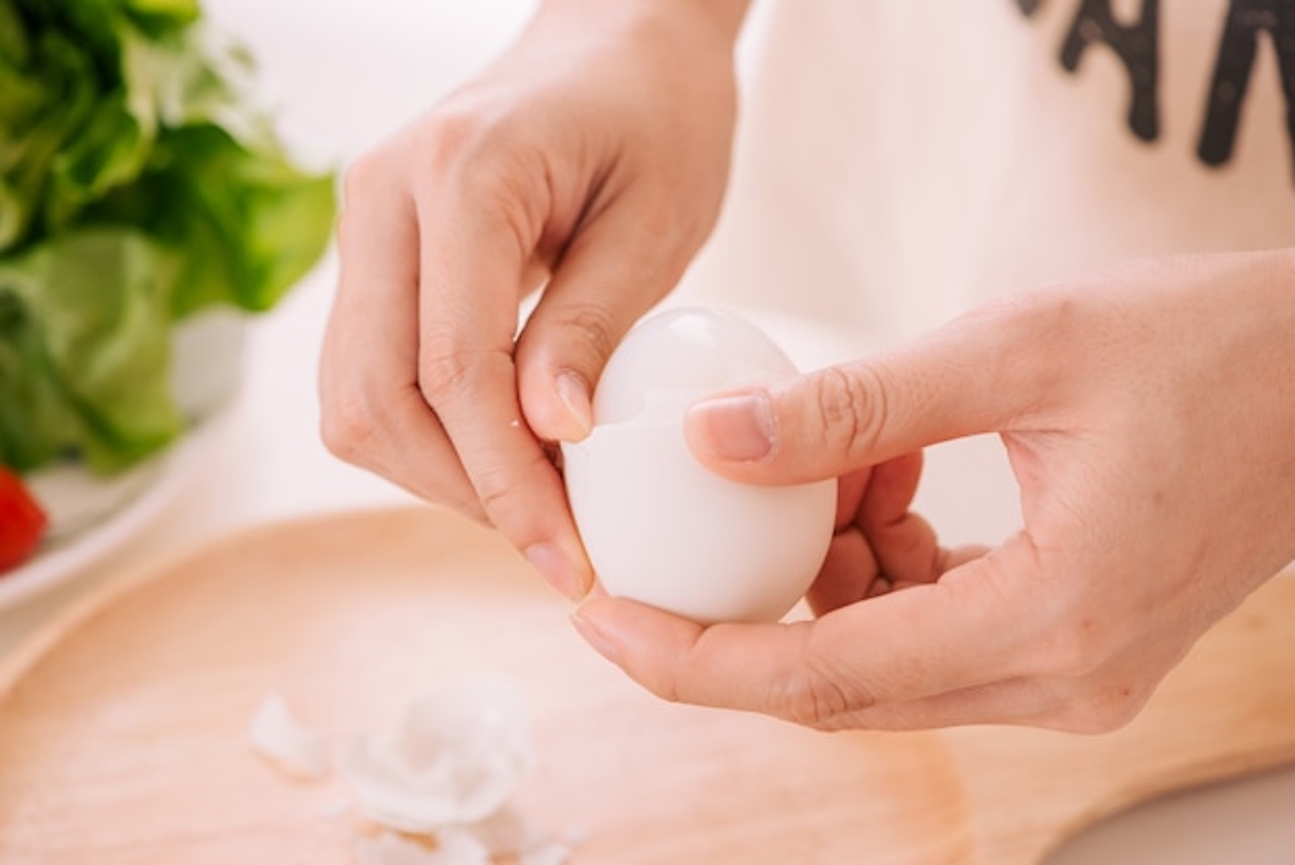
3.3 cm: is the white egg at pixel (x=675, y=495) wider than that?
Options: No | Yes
Yes
